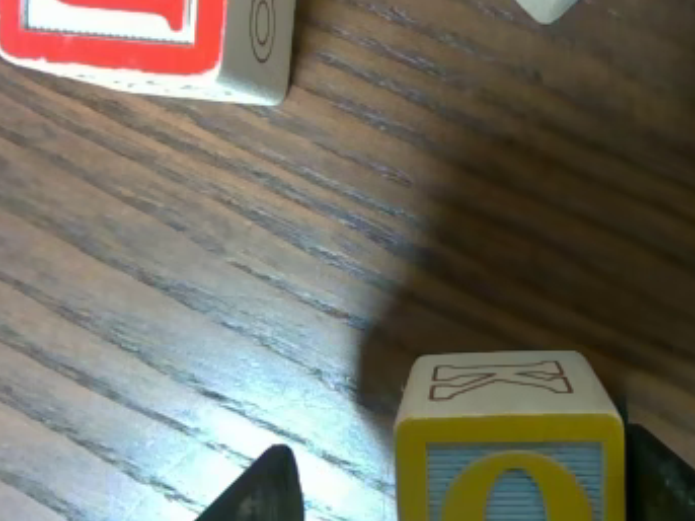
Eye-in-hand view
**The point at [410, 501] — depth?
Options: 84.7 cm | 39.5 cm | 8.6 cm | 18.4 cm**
8.6 cm

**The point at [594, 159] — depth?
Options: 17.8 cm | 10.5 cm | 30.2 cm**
10.5 cm

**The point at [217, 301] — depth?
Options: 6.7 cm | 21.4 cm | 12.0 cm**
12.0 cm

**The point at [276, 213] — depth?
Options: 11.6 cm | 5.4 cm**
11.6 cm

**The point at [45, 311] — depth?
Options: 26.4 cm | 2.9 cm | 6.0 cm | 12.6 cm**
12.6 cm

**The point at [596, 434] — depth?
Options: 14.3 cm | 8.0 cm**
8.0 cm

